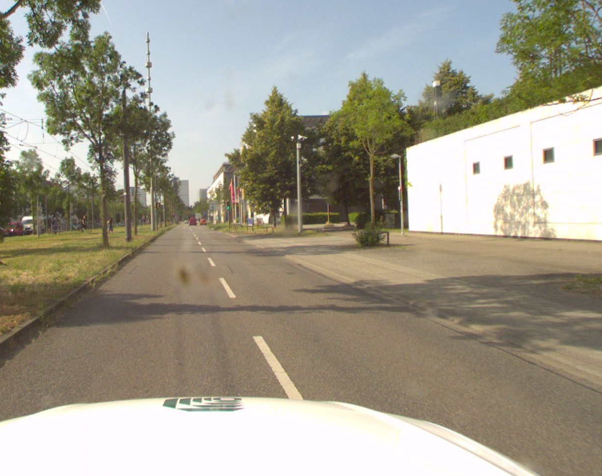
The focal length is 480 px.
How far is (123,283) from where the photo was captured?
10.7 m

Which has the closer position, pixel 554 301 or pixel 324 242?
pixel 554 301

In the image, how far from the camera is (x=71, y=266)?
12.9 metres

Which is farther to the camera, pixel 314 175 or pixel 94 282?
pixel 314 175

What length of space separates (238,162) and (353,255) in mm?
22828

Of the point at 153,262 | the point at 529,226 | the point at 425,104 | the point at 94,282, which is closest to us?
the point at 94,282

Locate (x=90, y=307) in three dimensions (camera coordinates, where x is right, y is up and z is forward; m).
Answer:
(-3.58, -1.18, 7.64)

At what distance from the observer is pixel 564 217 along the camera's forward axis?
21.5m

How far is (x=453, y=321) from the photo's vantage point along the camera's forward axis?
770cm

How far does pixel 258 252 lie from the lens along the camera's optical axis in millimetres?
20552

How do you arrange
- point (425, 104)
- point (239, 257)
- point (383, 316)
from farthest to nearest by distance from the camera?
point (425, 104) → point (239, 257) → point (383, 316)

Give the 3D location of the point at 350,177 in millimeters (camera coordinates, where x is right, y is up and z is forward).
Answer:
(3518, 4831, 40151)

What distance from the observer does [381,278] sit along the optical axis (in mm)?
12011

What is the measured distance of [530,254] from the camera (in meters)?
16.3

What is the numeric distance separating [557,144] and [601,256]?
7.75 meters

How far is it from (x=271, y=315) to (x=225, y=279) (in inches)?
167

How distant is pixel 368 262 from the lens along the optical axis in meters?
15.5

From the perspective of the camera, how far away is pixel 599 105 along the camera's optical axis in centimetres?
1958

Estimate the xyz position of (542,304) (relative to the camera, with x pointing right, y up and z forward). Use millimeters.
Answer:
(3607, -991, 8592)

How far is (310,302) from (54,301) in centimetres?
442

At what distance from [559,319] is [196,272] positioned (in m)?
8.23

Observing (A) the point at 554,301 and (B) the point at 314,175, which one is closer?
(A) the point at 554,301

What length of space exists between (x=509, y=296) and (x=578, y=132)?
13890mm
